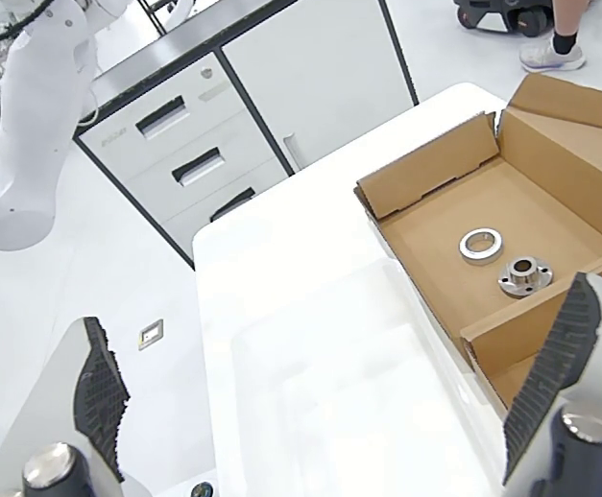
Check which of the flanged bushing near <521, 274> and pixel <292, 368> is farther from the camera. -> Pixel <292, 368>.
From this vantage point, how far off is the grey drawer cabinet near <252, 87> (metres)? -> 1.08m.
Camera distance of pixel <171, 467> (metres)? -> 1.36m.
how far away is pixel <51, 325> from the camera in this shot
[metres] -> 2.28m.
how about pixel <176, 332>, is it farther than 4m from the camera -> No.
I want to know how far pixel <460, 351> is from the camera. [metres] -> 0.42m.
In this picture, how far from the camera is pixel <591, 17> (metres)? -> 2.09m.
